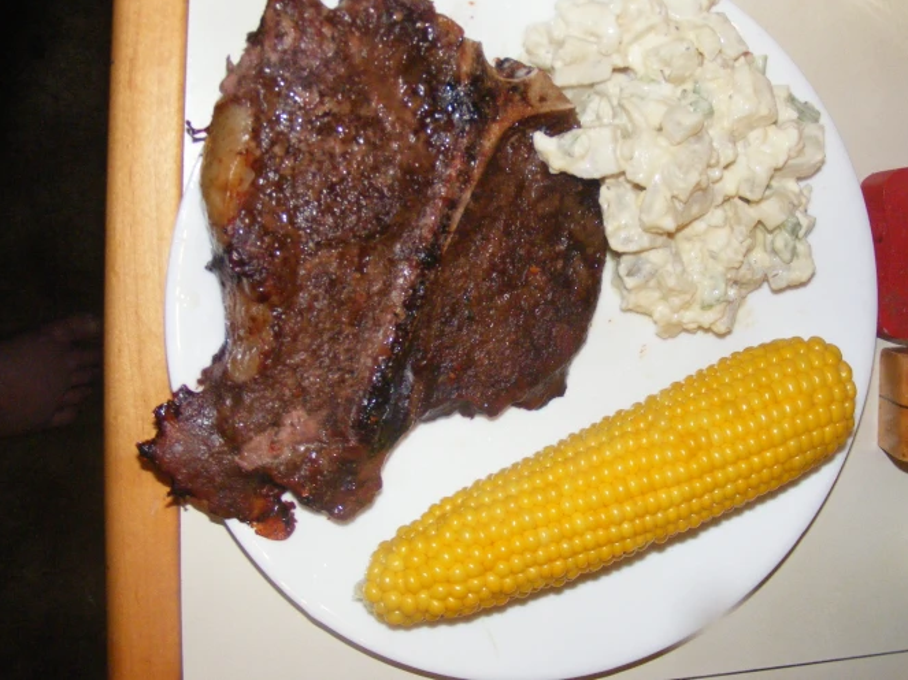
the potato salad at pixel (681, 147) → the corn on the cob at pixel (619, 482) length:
12.7 centimeters
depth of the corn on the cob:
45.8 centimeters
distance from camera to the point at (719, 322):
50.5 centimeters
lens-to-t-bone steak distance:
45.2 centimeters
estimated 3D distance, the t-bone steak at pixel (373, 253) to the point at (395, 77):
6.4 centimeters
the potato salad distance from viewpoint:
47.1 centimeters
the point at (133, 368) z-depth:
50.4 centimeters
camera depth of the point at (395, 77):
45.0 centimeters
